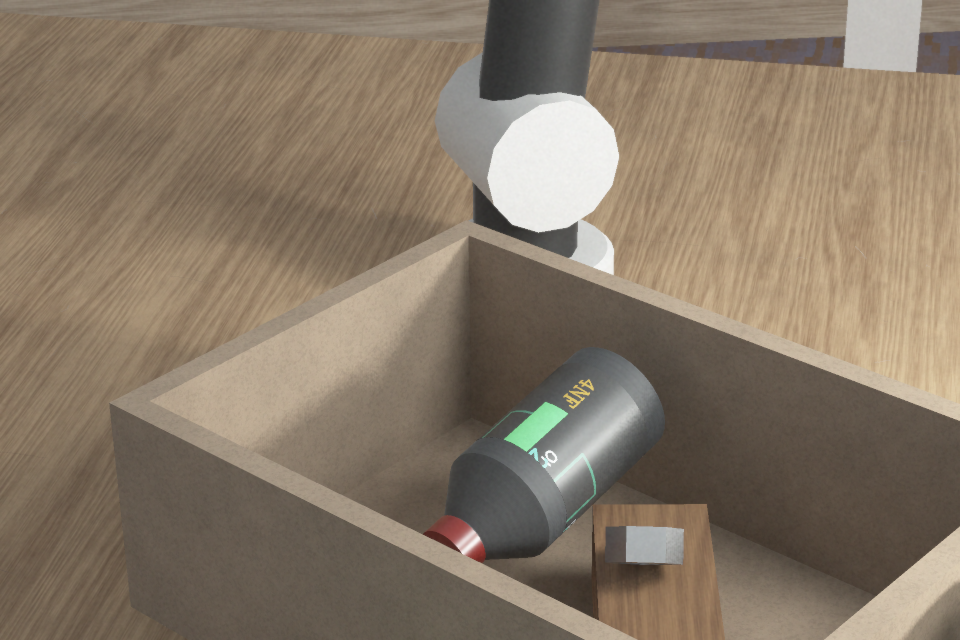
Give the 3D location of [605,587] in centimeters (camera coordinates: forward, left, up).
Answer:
(105.2, -5.9, -12.7)

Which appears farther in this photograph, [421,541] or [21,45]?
[21,45]

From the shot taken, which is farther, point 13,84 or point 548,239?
point 13,84

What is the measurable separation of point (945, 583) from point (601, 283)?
297mm

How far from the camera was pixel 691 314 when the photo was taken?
1140 millimetres

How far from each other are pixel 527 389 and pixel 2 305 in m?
0.377

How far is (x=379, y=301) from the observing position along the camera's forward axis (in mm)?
1182

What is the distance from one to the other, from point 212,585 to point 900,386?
1.132 feet

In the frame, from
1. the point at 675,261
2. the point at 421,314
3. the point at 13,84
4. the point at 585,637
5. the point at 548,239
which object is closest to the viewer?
the point at 585,637

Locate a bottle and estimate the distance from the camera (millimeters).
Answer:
(549, 458), 1078 millimeters

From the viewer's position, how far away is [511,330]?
1.229 m

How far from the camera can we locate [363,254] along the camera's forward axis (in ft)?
4.824

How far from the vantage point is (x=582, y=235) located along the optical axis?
1413mm

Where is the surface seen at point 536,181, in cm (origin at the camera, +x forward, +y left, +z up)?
(132.8, -3.4, 8.3)

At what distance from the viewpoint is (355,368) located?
3.883ft

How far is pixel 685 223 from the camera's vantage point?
59.27 inches

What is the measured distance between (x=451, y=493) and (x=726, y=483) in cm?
16.4

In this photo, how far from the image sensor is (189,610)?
109.1cm
